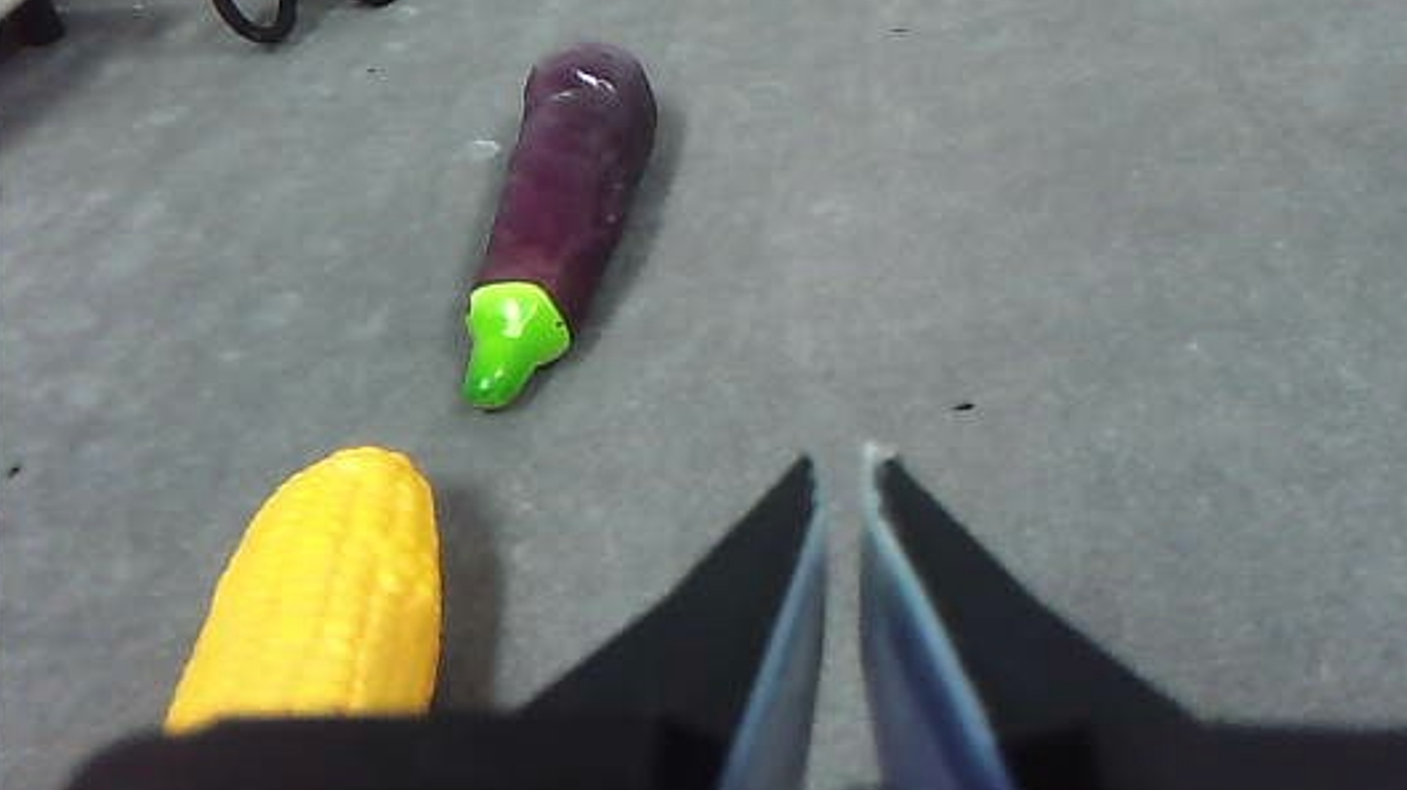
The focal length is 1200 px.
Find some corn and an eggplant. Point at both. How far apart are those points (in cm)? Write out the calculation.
Corn: pixel (323, 613), depth ≈ 21.7 cm
Eggplant: pixel (589, 110), depth ≈ 38.1 cm
Difference in the image plane ≈ 11.1 cm
Depth difference = 38.1 - 21.7 = 16.4 cm
Distance = sqrt(difference in the image plane^2 + depth difference^2) = sqrt(11.1^2 + 16.4^2) = 19.8 cm
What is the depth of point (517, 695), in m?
0.248
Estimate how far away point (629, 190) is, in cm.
38.4
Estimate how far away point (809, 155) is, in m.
0.427
